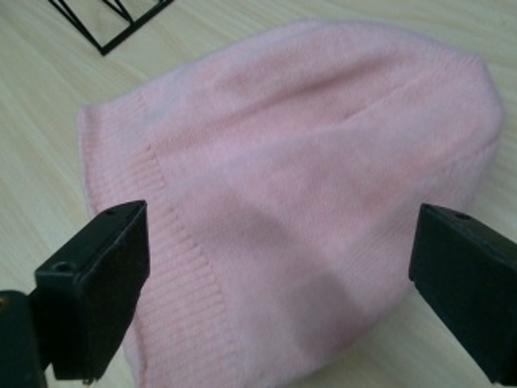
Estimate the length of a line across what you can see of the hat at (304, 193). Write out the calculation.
Actual size ≈ 15.6 cm
Edges: (264, 36), (344, 346)
Size in pixels = √((344 − 264)² + (346 − 36)²) = 320 px
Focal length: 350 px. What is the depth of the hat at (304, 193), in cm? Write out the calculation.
Depth = focal length × actual size ÷ size in pixels = 350 × 15.6 ÷ 320 = 17.1 cm
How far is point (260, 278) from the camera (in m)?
0.159
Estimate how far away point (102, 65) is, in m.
0.270
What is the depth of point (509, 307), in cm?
6.4
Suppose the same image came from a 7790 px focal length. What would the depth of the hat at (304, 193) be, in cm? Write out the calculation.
Depth = focal length × actual size ÷ size in pixels = 7790 × 15.6 ÷ 320 = 379.8 cm
